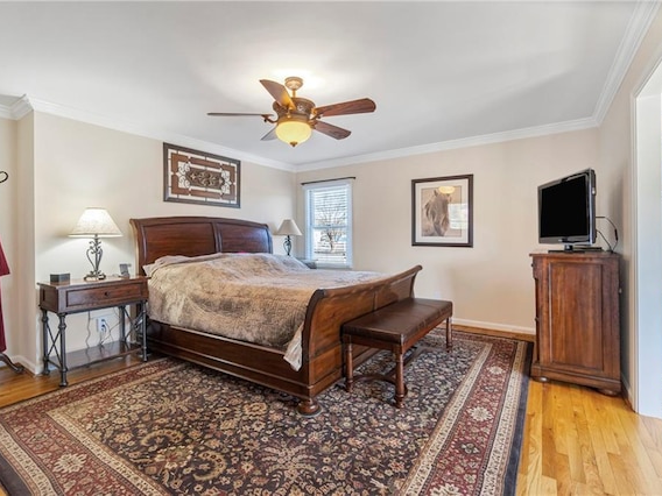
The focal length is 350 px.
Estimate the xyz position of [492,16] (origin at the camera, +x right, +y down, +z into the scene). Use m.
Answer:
(0.91, -1.32, 2.03)

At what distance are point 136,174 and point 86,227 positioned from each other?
39.2 inches

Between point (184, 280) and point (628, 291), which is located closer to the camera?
point (628, 291)

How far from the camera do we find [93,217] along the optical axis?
303 cm

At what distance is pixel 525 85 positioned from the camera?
298 cm

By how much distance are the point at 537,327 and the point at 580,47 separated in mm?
2046

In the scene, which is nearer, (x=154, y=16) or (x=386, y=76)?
(x=154, y=16)

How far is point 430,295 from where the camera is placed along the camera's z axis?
15.8 feet

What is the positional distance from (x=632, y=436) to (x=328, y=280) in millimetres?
2337

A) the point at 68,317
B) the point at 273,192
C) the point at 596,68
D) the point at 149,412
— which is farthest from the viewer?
the point at 273,192

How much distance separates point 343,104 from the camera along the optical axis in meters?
2.54

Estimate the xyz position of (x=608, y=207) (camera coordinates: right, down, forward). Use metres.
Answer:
(2.52, -0.37, 3.30)

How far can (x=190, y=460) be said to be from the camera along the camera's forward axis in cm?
181

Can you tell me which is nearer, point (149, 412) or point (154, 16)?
point (154, 16)

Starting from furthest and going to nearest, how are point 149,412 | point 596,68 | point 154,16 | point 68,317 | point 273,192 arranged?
point 273,192 → point 68,317 → point 596,68 → point 149,412 → point 154,16

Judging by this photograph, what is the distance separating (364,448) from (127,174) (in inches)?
137

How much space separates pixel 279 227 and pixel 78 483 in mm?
4283

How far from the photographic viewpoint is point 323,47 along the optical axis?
89.8 inches

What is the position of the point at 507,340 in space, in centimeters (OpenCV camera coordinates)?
(193, 102, 393)

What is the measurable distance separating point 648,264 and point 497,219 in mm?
2078

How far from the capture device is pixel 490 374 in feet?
9.86

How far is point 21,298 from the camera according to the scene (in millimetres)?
3142

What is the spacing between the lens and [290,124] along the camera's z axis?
2.55 m
